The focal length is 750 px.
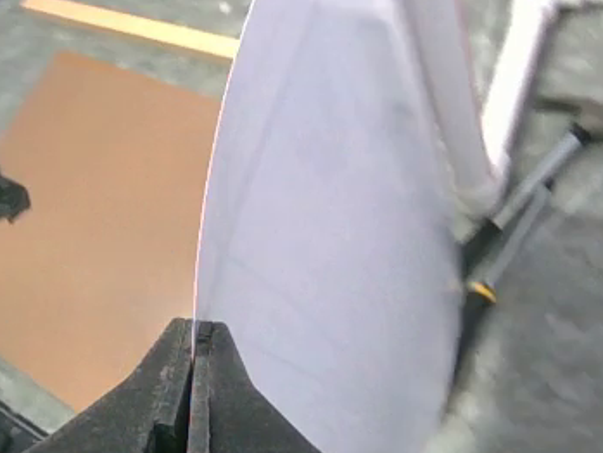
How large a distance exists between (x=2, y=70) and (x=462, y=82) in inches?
23.21

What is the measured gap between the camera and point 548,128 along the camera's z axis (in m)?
0.584

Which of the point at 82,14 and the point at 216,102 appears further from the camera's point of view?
the point at 82,14

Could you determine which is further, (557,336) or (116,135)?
(116,135)

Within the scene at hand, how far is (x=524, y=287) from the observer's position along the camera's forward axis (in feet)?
1.786

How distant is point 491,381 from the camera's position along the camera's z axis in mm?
528

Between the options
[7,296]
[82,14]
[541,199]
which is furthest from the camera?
[82,14]

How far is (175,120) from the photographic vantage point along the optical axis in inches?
27.62

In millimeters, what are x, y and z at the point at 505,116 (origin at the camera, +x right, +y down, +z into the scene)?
(148, -81, 572)

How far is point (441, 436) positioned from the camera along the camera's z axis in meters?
0.522

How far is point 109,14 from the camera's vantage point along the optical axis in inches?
30.35

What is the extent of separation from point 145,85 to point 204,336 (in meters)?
0.640

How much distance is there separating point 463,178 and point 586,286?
0.376 feet

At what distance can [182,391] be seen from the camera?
0.099 metres

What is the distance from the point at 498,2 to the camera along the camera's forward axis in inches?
25.25

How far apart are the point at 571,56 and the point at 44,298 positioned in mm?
491

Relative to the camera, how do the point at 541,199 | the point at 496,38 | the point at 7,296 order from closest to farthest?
the point at 541,199
the point at 496,38
the point at 7,296

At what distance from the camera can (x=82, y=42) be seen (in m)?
0.785

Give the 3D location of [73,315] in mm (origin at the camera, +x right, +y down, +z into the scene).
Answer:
(-205, 80, 654)

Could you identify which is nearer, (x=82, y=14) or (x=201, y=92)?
(x=201, y=92)

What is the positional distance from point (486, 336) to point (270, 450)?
1.577 feet

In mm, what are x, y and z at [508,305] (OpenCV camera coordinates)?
(144, 56, 543)

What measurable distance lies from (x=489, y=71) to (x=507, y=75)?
35 mm
